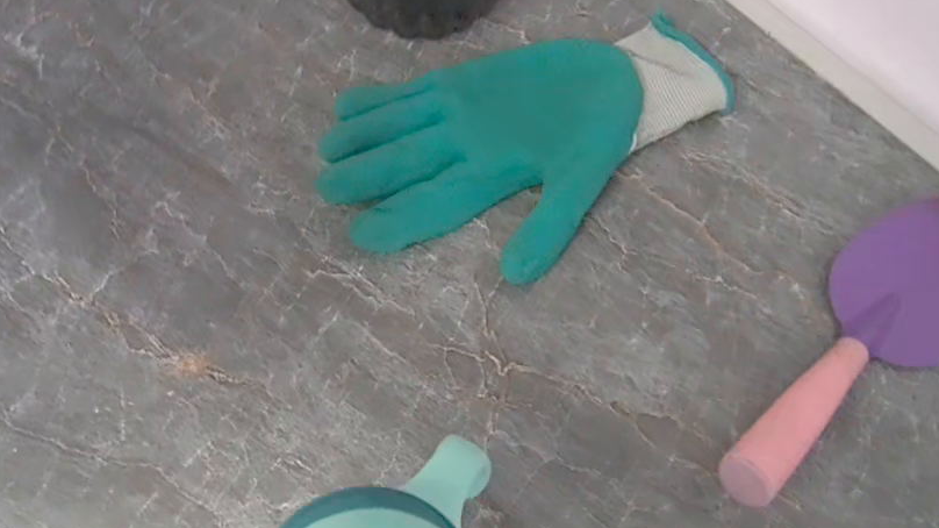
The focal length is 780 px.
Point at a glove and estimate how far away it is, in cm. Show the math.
Pixel: (536, 115)
Edge pixels: (504, 52), (555, 261)
Apparent size = sqrt((555 - 504)^2 + (261 - 52)^2) = 215 px
Actual size ≈ 11.8 cm
Distance = focal length * actual size / apparent size = 780 * 11.8 / 215 = 42.8 cm
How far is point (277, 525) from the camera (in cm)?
35.7
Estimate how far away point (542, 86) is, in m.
0.421
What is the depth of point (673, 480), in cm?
37.0
